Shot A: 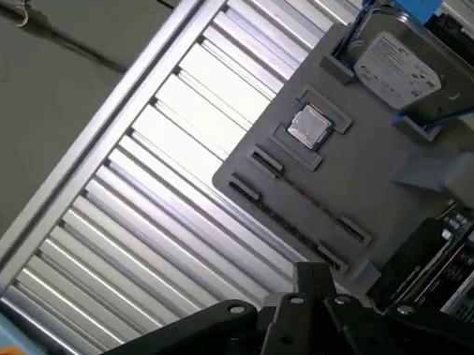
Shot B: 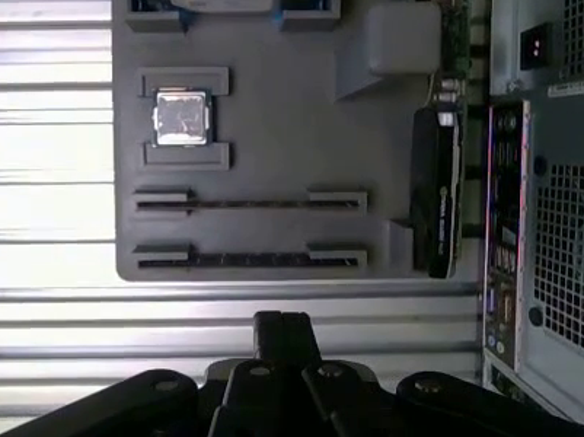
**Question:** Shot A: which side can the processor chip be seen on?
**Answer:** Right.

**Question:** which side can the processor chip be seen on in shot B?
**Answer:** Left.

